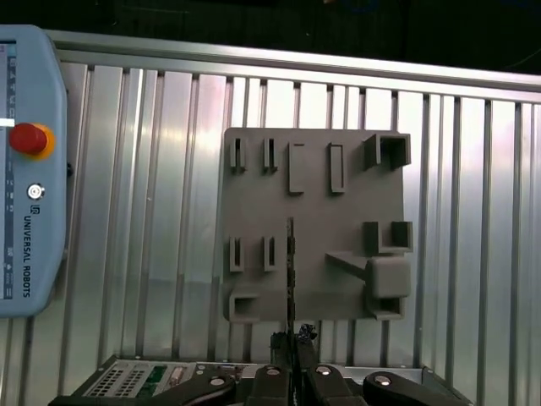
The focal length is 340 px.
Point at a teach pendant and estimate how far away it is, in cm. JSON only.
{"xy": [25, 169], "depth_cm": 32.7}
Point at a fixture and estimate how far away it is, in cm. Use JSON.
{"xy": [313, 169], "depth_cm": 38.3}
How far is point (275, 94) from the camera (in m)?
0.39
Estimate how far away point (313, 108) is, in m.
0.39
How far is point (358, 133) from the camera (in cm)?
38.9
